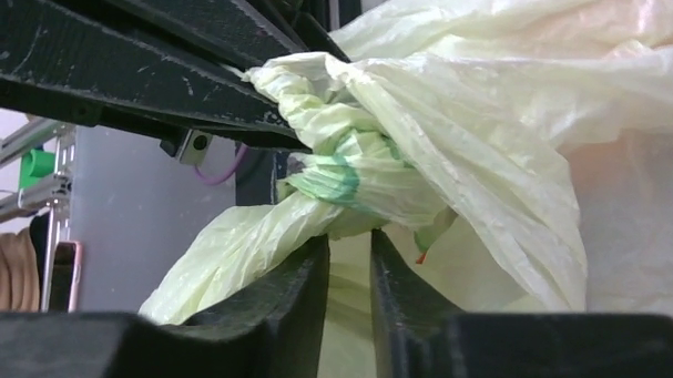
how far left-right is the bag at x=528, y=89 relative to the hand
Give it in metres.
0.057 right
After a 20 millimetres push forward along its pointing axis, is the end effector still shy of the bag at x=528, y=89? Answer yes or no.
yes
